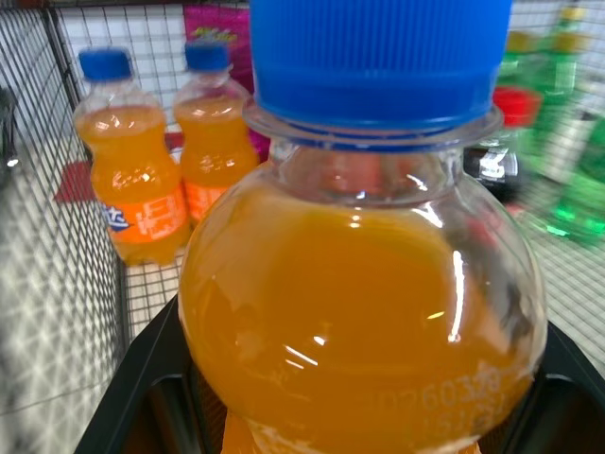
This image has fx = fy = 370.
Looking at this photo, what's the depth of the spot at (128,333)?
approximately 26.1 centimetres
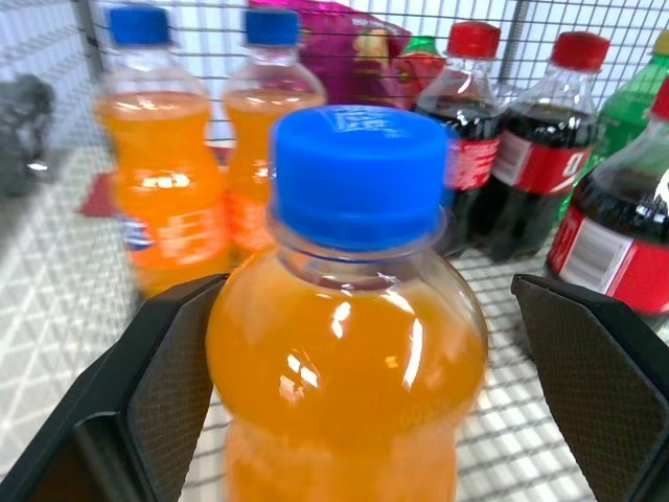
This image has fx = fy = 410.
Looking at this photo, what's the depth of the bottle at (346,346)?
approximately 7.0 centimetres
